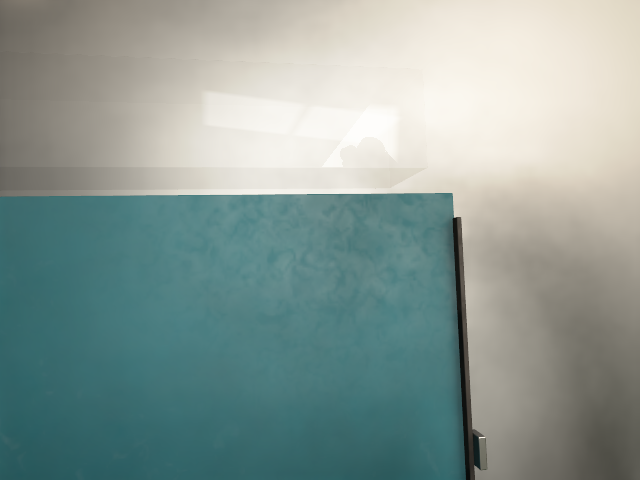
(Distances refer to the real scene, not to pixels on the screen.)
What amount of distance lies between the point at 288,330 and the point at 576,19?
1.16m

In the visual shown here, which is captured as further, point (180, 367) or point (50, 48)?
point (50, 48)

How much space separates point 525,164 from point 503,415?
0.65 m

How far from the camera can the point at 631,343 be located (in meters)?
1.18

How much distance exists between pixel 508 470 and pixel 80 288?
106.8 cm

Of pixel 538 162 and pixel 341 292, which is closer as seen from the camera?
pixel 341 292

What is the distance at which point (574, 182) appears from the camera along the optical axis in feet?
3.89

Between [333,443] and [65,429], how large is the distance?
0.46 m

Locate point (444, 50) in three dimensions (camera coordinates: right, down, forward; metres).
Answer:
(0.322, -0.491, 1.144)

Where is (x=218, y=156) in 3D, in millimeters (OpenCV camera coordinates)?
(-237, -195, 1031)

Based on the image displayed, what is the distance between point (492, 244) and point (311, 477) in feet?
2.31

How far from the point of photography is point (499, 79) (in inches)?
45.88

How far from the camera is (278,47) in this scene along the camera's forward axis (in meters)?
1.07

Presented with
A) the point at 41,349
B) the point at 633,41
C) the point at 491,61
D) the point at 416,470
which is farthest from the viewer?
the point at 633,41

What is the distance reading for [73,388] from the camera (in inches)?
29.13

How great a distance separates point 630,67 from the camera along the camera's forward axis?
4.055ft

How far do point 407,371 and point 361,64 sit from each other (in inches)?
29.13

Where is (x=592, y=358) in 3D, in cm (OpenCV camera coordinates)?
(71.7, 31.2, 116.2)

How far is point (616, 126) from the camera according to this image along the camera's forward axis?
1.22 metres

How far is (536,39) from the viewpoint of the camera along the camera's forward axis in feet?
3.91

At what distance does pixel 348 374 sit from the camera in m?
0.82

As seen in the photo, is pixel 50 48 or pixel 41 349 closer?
pixel 41 349

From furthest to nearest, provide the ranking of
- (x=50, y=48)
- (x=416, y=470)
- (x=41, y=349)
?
1. (x=50, y=48)
2. (x=416, y=470)
3. (x=41, y=349)
